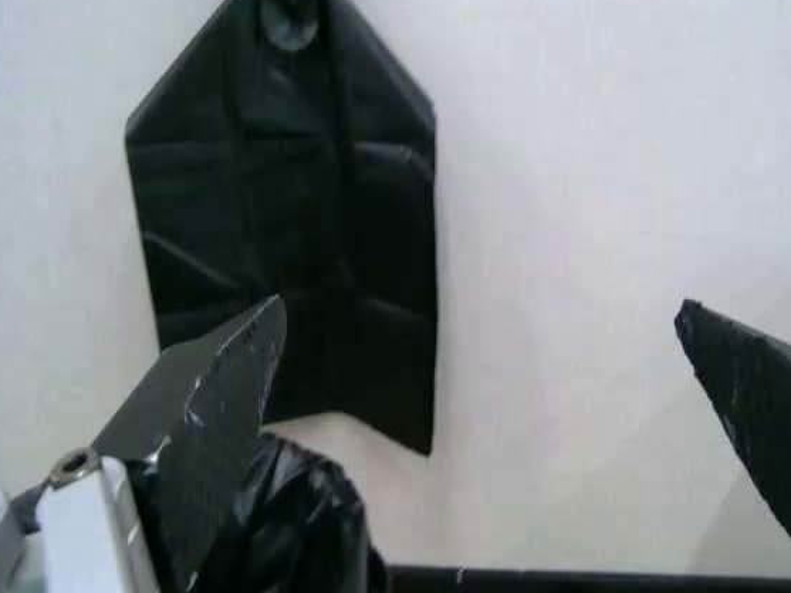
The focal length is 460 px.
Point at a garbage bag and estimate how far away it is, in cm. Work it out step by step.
Location: (281, 143)
Edge pixels: (137, 208), (432, 205)
Apparent span = sqrt((432 - 137)**2 + (208 - 205)**2) = 295 px
True span ~ 27.1 cm
Distance from the camera = focal length * true span / apparent span = 460 * 27.1 / 295 = 42.3 cm
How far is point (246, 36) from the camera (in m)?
0.419
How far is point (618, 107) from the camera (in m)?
0.447
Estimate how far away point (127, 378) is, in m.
0.535
